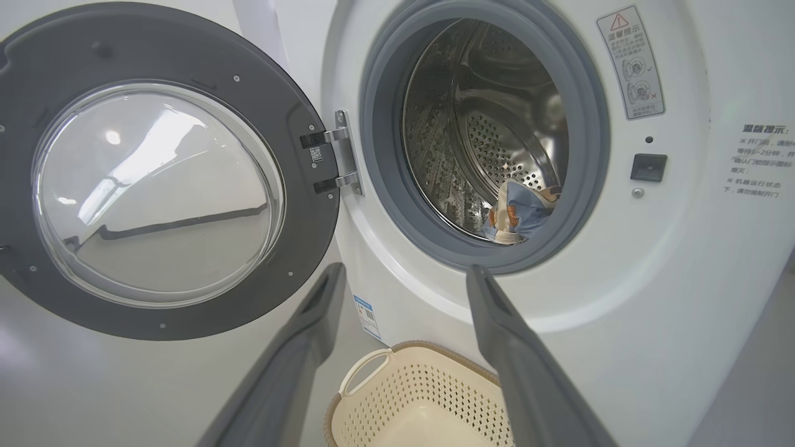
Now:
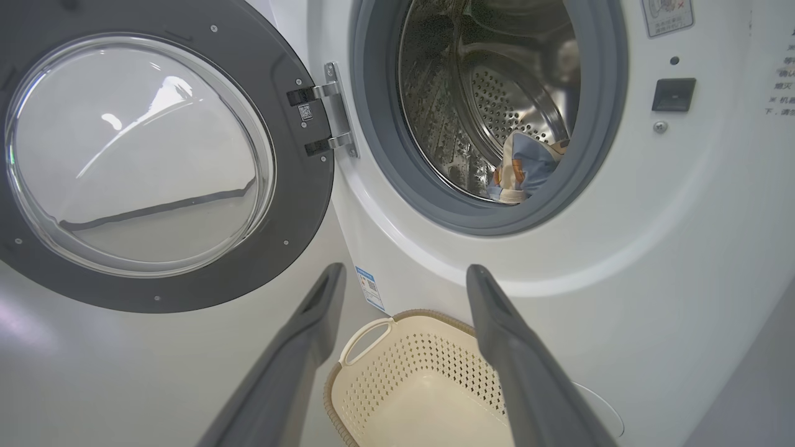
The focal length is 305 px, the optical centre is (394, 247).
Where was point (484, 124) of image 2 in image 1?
[479, 163]
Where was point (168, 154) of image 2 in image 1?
[185, 191]
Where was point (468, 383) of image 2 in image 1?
[463, 415]
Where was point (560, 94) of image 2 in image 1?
[549, 140]
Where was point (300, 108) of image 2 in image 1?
[312, 150]
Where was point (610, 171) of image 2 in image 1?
[595, 225]
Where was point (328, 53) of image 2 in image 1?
[340, 101]
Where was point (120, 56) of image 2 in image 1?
[148, 102]
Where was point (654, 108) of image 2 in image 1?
[632, 177]
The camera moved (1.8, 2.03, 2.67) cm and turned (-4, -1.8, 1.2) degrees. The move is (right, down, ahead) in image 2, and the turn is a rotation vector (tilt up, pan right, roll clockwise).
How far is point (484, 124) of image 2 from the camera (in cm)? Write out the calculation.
Same point in image 1: (479, 163)
Lens distortion: small
Without the rotation = (479, 163) rotated by (4, 1.8, -1.2) degrees = (489, 137)
Shift in y = 137 − 124 = 13 px
Pixels from centre = 137 − 247 = -110 px
Depth = (focal length × move down − pixels from centre × move ahead) / shift = (305 × 2.03 − (-110) × 2.67) / 13 = (619.15 − (-293.7)) / 13 = 912.85 / 13 = 70.2 cm
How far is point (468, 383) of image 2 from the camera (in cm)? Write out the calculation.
Same point in image 1: (463, 415)
Lens distortion: small
Without the rotation = (463, 415) rotated by (4, 1.8, -1.2) degrees = (474, 388)
Shift in x = 474 − 468 = 6 px, too small to triangulate
Depth by eye ≈ 52.7 cm
